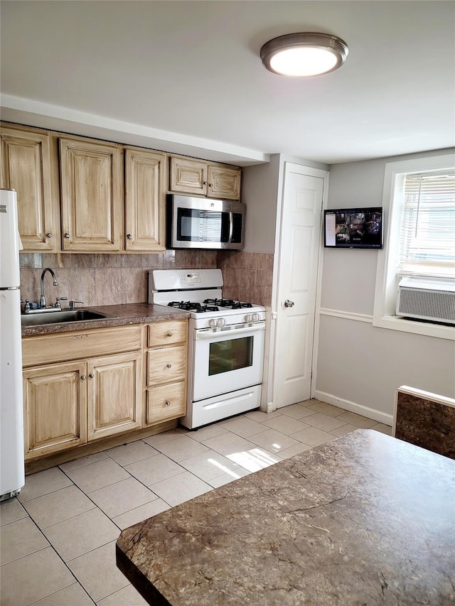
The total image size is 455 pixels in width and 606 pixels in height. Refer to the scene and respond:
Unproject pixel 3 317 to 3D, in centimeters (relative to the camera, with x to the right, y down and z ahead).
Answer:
(-120, 8, 233)

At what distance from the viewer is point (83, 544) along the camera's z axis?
2.15 meters

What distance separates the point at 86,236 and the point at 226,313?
123 cm

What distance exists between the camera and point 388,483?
1234 mm

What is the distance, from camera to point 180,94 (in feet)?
7.53

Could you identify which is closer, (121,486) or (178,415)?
(121,486)

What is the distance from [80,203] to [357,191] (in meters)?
2.36

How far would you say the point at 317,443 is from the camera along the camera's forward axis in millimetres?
3367

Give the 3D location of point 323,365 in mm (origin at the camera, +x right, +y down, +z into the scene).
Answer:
(940, 615, 4277)

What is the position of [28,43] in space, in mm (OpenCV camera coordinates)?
(-808, -1055, 1770)

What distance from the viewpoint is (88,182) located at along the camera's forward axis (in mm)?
3059

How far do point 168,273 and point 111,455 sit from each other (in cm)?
160

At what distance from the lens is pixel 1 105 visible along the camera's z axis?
2.38 m

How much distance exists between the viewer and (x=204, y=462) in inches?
119

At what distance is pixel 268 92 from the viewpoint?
2227 millimetres

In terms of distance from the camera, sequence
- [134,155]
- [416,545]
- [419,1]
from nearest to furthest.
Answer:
[416,545] → [419,1] → [134,155]

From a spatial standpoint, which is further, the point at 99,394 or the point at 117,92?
the point at 99,394

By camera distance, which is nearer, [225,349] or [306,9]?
[306,9]

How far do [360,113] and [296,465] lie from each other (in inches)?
81.1

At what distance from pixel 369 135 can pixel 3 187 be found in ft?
7.87

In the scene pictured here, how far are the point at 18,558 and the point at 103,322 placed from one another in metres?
1.38

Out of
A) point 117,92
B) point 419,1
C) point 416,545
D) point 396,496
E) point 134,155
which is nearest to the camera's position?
point 416,545

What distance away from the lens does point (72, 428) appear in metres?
2.86
